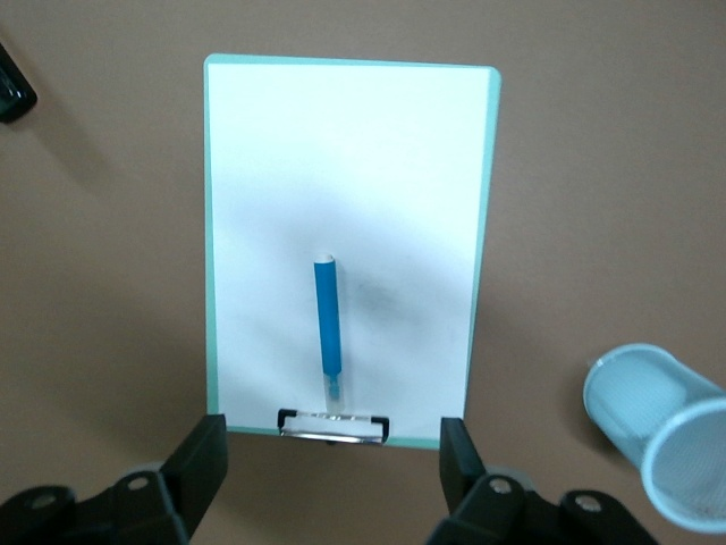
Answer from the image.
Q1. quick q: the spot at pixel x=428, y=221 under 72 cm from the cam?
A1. yes

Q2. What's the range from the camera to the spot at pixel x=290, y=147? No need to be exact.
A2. ~34 cm

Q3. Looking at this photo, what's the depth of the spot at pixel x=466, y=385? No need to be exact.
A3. ~37 cm

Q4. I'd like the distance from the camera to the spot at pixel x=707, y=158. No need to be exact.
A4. ~32 cm

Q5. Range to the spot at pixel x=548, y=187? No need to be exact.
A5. ~33 cm

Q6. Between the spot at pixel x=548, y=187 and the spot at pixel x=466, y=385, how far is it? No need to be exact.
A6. ~17 cm

